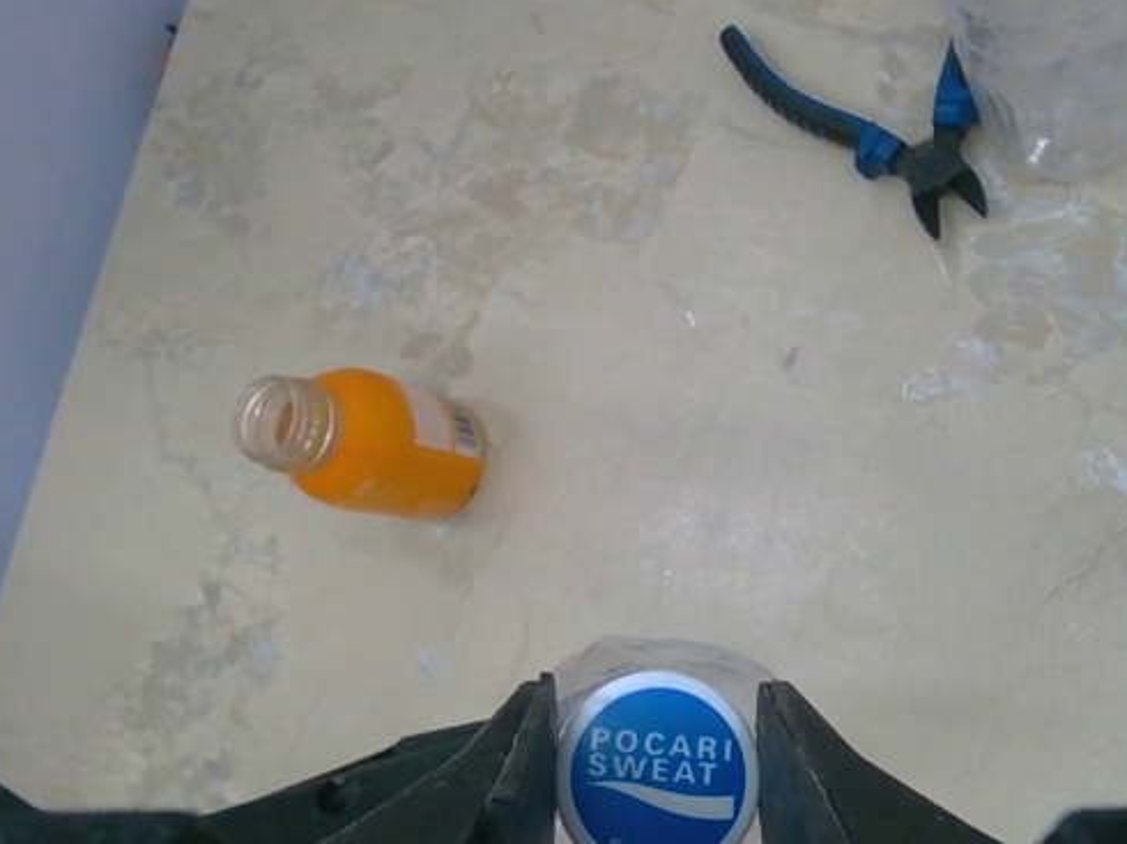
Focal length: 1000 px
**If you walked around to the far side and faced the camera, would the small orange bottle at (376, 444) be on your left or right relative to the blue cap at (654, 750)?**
Right.

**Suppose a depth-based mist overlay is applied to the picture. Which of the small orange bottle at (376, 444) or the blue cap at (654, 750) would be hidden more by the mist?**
The small orange bottle.

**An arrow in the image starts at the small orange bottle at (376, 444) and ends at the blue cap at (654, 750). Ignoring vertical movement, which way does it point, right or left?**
Right.

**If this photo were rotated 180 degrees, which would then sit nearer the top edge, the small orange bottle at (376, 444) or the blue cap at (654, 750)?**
The blue cap.

